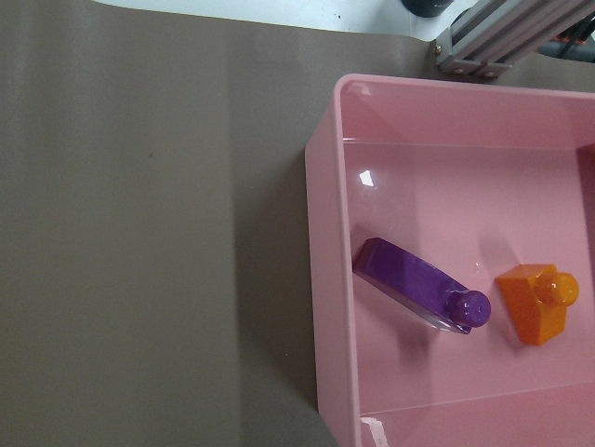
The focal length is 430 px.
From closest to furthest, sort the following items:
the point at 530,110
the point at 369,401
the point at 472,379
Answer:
the point at 530,110
the point at 369,401
the point at 472,379

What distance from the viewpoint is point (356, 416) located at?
236 mm

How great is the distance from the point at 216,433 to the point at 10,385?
143 millimetres

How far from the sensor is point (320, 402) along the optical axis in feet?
1.07

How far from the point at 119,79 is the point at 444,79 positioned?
0.914 ft

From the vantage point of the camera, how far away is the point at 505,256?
392 millimetres

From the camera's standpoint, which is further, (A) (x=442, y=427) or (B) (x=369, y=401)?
(B) (x=369, y=401)

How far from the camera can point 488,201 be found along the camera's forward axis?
0.39 metres

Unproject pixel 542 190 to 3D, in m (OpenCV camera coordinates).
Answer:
(0.233, -0.034, 0.411)

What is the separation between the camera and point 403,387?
1.162 ft

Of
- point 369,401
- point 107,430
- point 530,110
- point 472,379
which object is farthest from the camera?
point 472,379

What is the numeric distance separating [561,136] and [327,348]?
0.932 feet

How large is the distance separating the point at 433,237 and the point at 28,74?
0.34 meters

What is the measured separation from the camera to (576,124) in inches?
14.06

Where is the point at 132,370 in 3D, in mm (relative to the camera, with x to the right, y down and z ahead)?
(-118, 102, 307)

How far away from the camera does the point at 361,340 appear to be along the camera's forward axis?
35.0 cm

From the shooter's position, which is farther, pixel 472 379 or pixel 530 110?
pixel 472 379

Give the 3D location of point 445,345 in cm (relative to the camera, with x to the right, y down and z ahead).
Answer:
(12.6, 10.2, 36.7)

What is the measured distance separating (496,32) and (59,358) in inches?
15.73

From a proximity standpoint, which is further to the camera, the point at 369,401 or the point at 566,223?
the point at 566,223

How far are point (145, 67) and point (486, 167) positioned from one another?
306 mm

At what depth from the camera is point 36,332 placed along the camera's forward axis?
0.968 feet

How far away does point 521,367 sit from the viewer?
1.256 feet
